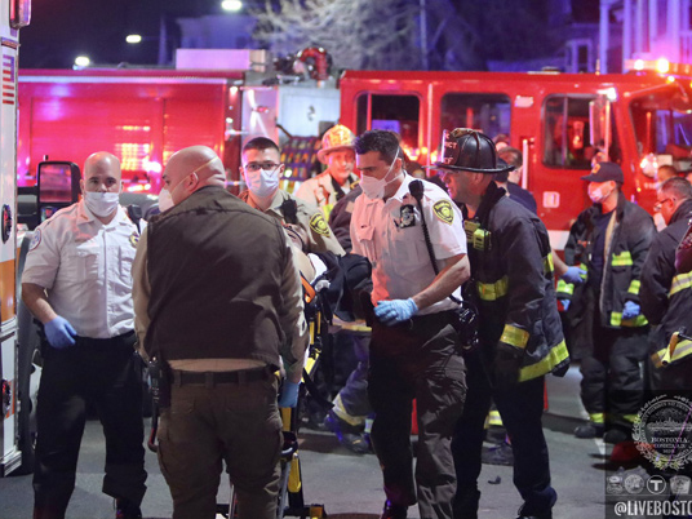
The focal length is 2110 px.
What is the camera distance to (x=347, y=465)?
14.8 meters

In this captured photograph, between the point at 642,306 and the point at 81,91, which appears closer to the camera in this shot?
the point at 642,306

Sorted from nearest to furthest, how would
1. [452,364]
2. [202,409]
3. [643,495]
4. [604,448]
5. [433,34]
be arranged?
[202,409] < [452,364] < [643,495] < [604,448] < [433,34]

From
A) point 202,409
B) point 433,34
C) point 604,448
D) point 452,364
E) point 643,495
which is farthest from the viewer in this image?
point 433,34

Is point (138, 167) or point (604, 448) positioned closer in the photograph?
point (604, 448)

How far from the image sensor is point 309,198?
1801 cm

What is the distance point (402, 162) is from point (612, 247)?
6089mm

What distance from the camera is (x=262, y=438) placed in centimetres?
821

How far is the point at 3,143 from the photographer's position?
36.9ft

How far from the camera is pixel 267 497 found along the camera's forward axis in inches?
328

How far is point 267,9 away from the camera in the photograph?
212ft

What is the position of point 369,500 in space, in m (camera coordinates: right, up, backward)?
(0.15, -1.49, -13.07)

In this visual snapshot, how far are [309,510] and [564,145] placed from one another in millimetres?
12932

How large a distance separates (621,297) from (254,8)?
56609 mm

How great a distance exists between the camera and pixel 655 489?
13.0 meters

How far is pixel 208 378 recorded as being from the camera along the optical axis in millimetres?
8043

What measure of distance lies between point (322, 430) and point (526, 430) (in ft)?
19.5

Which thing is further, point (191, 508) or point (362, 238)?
point (362, 238)

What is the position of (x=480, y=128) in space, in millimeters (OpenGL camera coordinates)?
(1521, 1477, -23826)

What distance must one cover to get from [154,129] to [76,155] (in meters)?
1.04

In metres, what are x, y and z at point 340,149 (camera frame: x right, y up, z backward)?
(-0.05, 0.93, -17.89)

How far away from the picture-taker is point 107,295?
10.8 meters

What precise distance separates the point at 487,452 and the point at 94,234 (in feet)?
16.8
